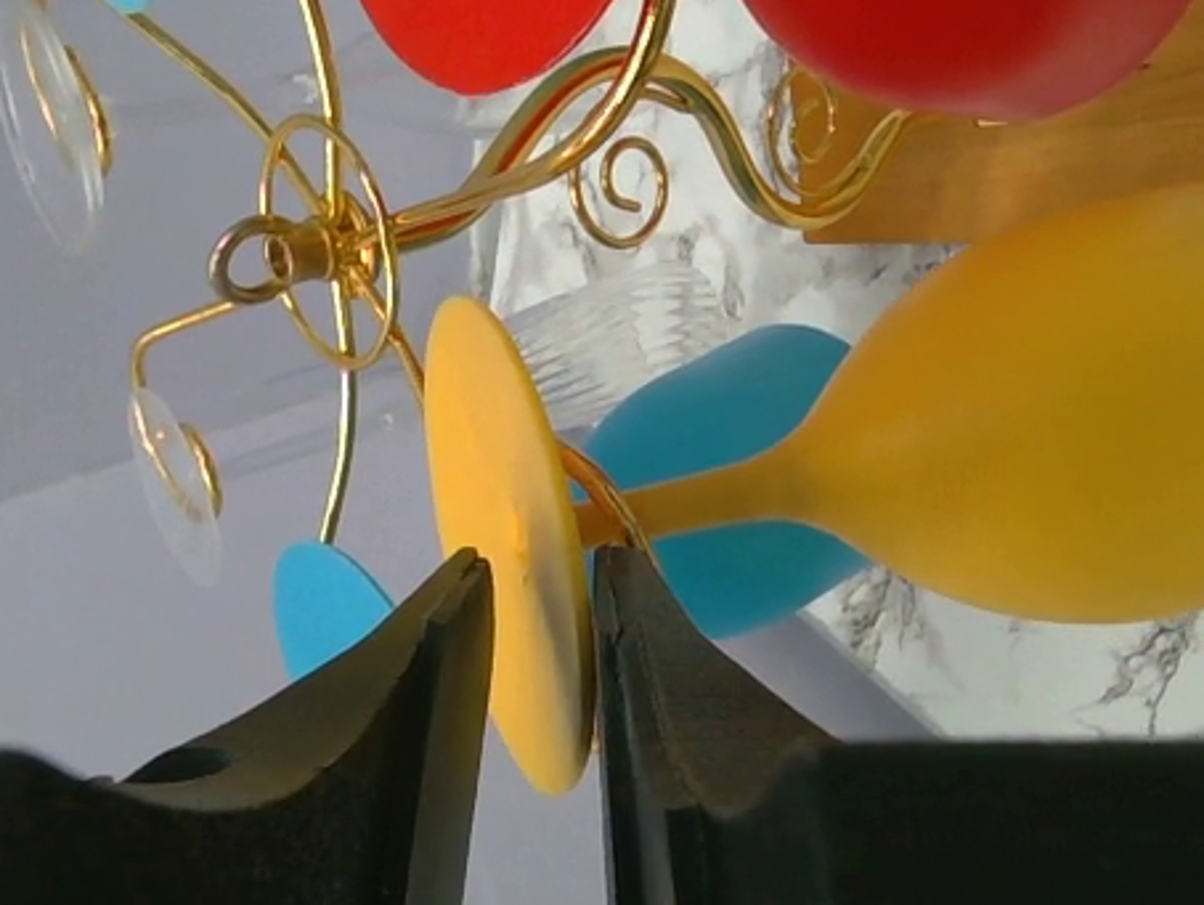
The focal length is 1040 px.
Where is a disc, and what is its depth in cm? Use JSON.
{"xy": [497, 481], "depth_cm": 16.0}
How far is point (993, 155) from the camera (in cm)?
42.0
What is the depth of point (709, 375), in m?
0.302
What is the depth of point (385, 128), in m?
0.678
